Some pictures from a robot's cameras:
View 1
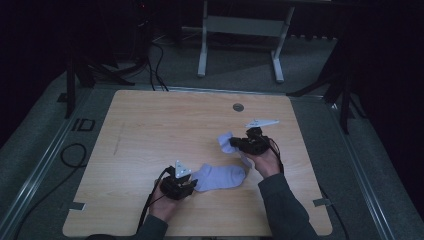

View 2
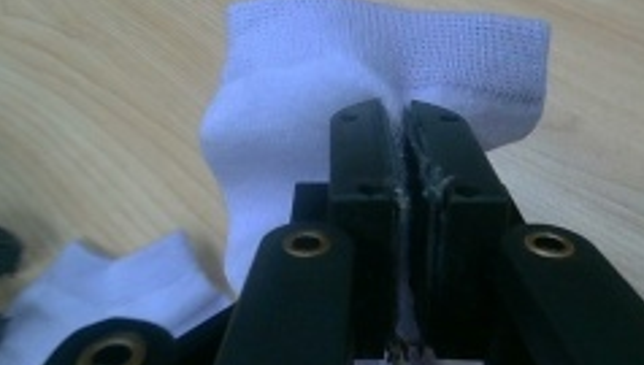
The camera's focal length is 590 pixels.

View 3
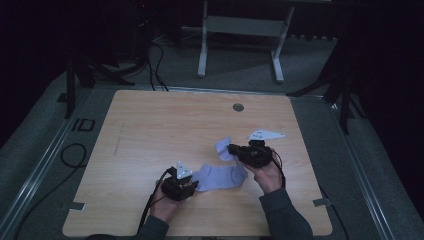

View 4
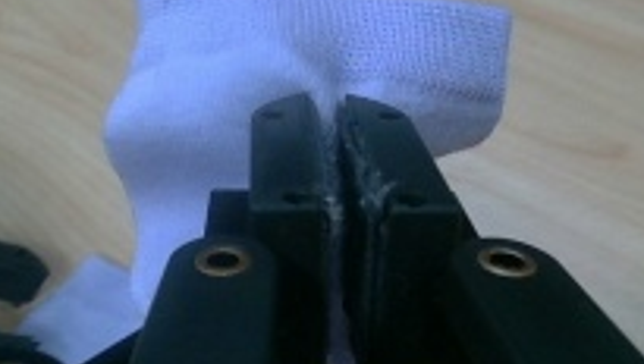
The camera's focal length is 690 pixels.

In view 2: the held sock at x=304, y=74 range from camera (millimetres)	106
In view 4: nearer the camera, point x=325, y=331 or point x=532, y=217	point x=325, y=331
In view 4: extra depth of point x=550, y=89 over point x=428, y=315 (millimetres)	195
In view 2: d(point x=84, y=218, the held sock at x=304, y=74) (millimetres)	174
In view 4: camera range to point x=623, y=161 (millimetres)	254
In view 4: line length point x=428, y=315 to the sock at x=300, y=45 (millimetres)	50
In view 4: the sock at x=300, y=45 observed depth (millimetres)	110
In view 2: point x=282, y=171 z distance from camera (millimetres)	118
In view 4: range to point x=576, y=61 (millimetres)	282
